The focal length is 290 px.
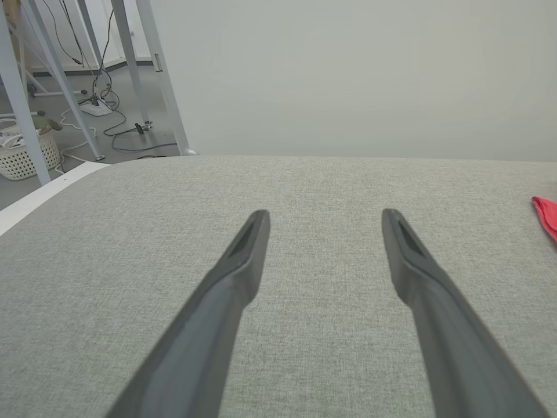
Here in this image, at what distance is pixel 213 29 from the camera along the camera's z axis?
1.729 feet

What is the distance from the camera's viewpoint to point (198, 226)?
0.280 m

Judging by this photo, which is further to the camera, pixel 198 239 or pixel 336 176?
pixel 336 176

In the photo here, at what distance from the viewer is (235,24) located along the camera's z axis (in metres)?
0.513

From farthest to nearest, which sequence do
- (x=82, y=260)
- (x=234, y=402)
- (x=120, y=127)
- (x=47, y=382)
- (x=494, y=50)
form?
(x=120, y=127) > (x=494, y=50) > (x=82, y=260) > (x=47, y=382) > (x=234, y=402)

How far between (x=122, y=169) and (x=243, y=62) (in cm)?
30.8

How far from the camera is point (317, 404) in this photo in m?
0.154

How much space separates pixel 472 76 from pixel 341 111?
0.251 m

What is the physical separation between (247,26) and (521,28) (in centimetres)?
47.8

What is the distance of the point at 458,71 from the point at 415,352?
0.519 metres

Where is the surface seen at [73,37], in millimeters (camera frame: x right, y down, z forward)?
(-1536, -1290, 2204)

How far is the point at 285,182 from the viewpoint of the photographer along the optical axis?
13.10 inches

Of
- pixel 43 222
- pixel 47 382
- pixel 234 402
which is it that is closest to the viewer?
pixel 234 402

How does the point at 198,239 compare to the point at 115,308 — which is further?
the point at 198,239

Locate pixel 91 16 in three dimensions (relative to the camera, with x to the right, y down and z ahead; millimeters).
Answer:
(-1413, -1457, 2199)

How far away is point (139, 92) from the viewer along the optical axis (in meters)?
1.416

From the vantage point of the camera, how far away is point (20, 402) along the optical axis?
6.88 inches

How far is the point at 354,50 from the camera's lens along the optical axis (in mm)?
492

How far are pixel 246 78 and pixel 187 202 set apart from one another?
362 millimetres

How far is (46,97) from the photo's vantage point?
217.6cm

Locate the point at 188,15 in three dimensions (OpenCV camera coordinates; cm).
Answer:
(-16.5, -35.5, 52.3)

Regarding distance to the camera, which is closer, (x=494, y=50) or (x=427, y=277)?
(x=427, y=277)

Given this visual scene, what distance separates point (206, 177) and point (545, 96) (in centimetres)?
62.1
